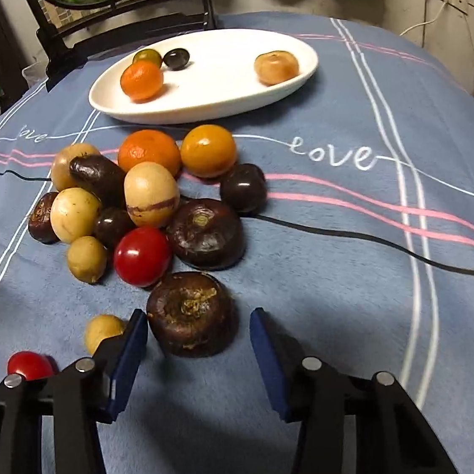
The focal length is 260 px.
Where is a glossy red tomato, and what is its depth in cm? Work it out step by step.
Position in the image: (143, 254)
Endpoints: (123, 280), (161, 232)
Span in pixels = sqrt((161 - 123)^2 + (280 - 232)^2) = 61 px
Actual span: about 3.2 cm
Distance from the camera = focal length * actual span / span in pixels = 260 * 3.2 / 61 = 13.6 cm
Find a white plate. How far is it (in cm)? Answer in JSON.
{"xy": [218, 85], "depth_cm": 23.2}
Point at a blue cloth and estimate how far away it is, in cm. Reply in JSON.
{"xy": [199, 446], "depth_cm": 9.5}
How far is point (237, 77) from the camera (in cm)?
23.4
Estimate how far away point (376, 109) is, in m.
0.170
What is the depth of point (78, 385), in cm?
6.3
